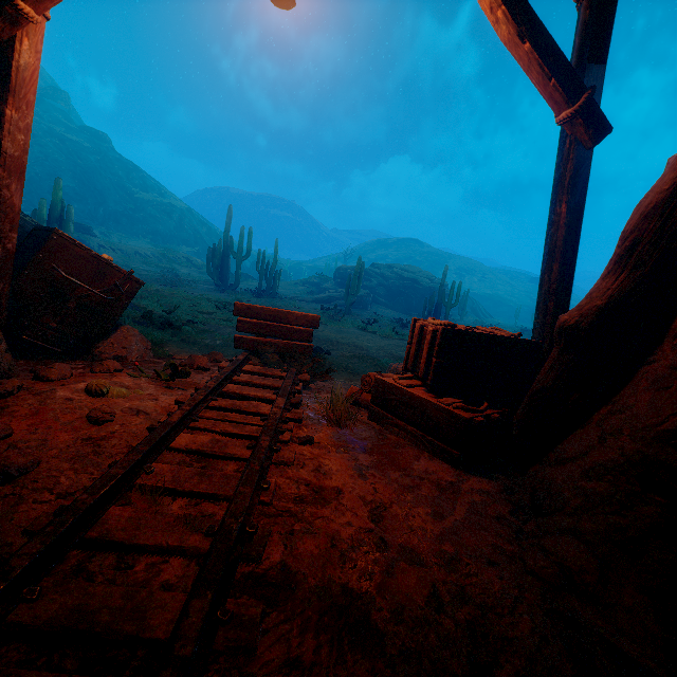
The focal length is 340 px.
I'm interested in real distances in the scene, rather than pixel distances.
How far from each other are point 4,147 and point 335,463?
3.93 meters

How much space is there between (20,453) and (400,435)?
273 cm

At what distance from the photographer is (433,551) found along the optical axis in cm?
184

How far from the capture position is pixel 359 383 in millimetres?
5898

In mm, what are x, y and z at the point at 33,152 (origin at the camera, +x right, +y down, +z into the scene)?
(-36401, -22143, 40375)

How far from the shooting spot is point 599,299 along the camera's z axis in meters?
2.25

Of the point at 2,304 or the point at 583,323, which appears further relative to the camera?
the point at 2,304

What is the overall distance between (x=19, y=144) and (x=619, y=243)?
193 inches

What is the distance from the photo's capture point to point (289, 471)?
236 cm

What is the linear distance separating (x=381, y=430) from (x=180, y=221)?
55260mm

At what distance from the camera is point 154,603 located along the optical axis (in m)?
1.31

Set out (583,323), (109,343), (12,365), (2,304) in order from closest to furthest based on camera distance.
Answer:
(583,323) < (12,365) < (2,304) < (109,343)

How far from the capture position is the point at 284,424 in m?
2.97

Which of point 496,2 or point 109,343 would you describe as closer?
point 496,2

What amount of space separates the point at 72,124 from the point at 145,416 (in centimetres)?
7524

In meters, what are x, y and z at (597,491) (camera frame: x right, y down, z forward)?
(1.51, 0.89, 1.97)

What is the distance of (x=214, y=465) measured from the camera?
230 centimetres

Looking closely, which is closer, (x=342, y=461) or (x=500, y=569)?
(x=500, y=569)

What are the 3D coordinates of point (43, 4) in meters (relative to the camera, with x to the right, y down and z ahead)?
(-2.40, -2.72, 2.76)

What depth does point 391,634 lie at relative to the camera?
54.6 inches

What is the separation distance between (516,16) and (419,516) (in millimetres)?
3872

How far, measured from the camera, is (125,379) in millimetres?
3430

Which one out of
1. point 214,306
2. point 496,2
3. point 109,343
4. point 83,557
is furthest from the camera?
point 214,306
